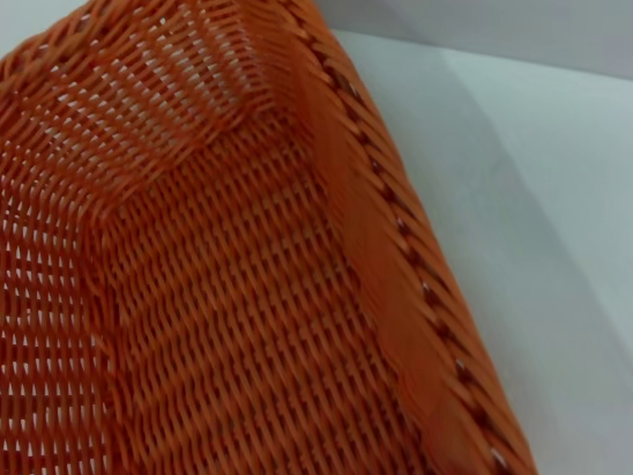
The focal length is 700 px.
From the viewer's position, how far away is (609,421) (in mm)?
245

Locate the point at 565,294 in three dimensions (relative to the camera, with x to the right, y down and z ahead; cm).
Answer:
(9.5, 2.2, 26.8)

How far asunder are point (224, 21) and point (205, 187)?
84 millimetres

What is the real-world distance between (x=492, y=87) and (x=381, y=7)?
63mm

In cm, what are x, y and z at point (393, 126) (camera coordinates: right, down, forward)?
(3.6, -5.3, 33.1)

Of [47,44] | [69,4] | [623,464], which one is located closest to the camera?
[623,464]

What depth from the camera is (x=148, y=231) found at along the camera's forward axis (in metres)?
0.365

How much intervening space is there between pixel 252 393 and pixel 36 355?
10.1cm

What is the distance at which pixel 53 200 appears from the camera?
36.3cm

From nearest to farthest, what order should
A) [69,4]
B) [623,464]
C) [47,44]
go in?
1. [623,464]
2. [47,44]
3. [69,4]

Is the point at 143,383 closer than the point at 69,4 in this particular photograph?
Yes

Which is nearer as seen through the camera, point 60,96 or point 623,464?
point 623,464

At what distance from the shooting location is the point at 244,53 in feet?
1.107

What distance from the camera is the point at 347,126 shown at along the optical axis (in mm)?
246

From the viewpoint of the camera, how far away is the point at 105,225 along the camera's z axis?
377 mm

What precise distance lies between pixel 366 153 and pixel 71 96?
0.163 metres

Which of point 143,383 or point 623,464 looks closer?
point 623,464

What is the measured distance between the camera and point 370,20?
1.122ft

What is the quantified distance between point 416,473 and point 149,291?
16.2cm

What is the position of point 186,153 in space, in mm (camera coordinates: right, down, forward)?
(-69, -45, 369)

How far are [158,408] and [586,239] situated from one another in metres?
0.198

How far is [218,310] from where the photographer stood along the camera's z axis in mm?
327

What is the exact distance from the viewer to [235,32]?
1.077ft
